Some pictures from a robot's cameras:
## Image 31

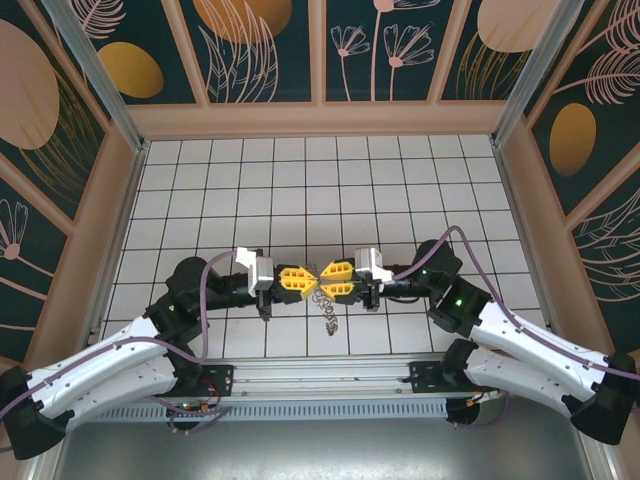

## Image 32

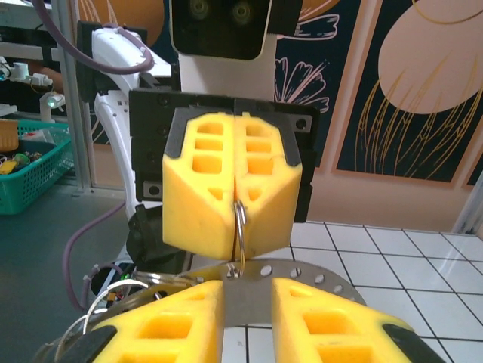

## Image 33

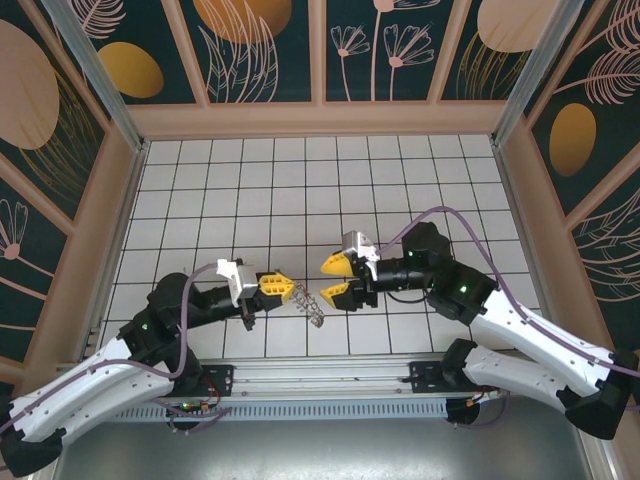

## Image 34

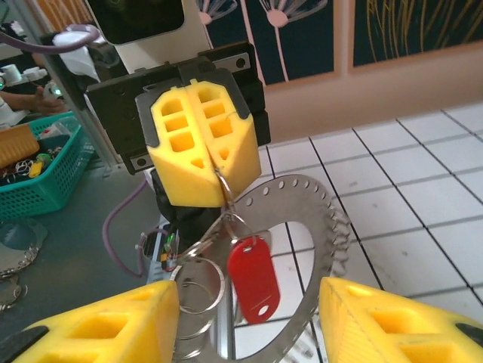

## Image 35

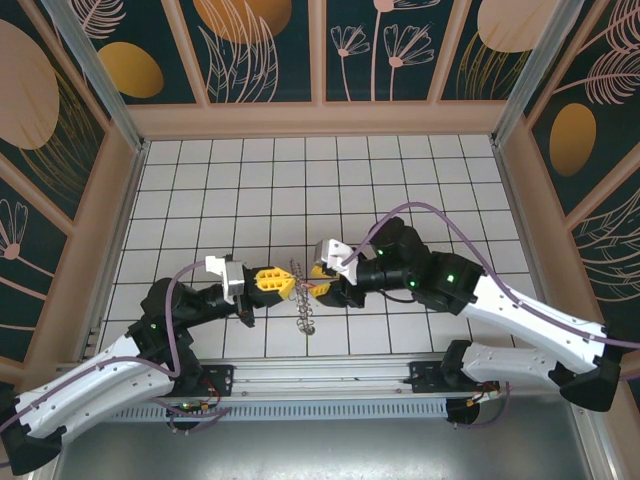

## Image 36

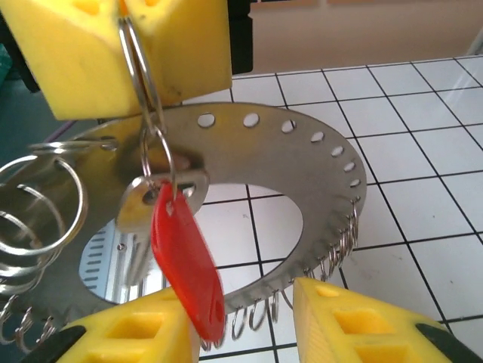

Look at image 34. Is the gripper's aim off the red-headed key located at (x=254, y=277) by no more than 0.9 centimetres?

no

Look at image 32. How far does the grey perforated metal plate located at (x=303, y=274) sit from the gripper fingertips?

Roughly 2.2 centimetres.

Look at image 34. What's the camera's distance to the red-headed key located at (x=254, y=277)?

About 12.6 centimetres.

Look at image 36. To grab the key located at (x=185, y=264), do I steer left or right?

It's left for the key located at (x=185, y=264).

